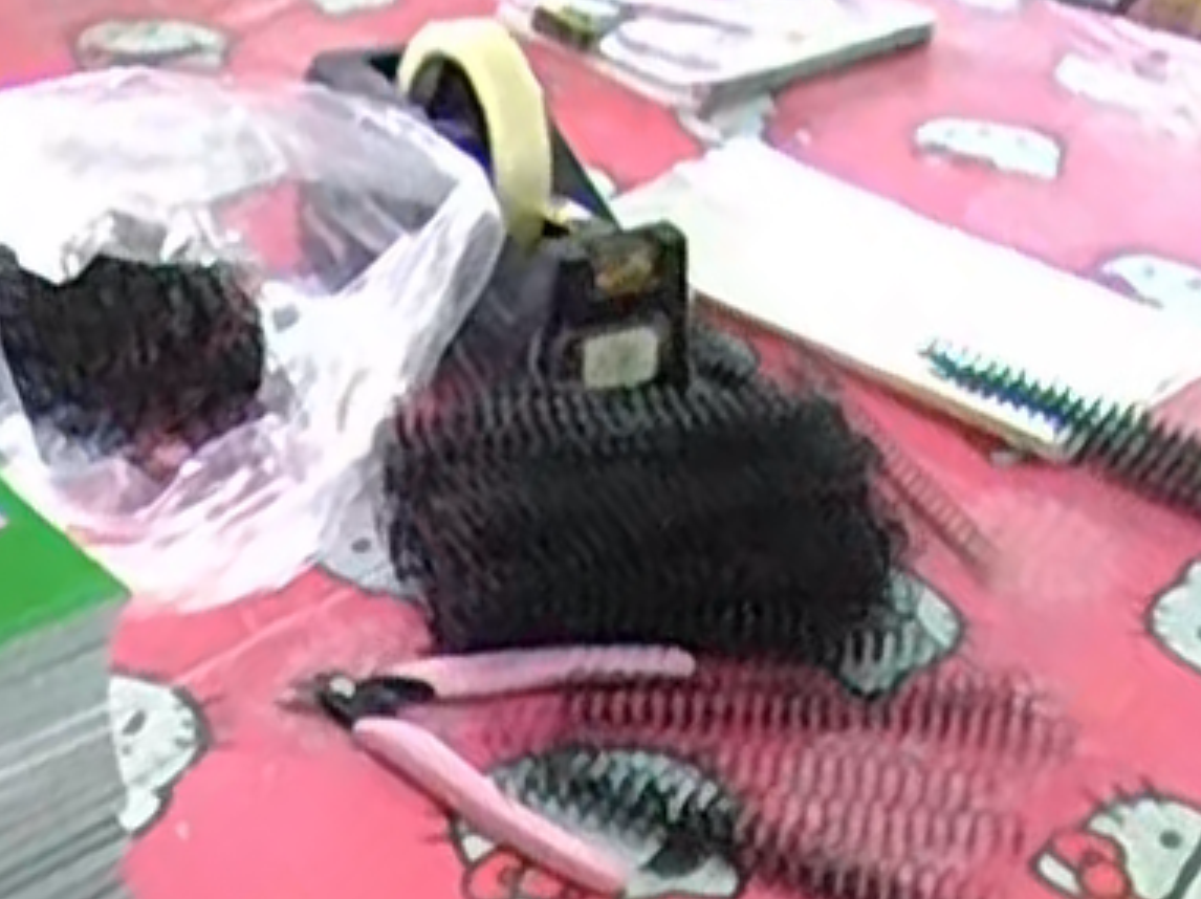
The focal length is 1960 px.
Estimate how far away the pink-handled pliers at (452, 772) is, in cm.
58.9
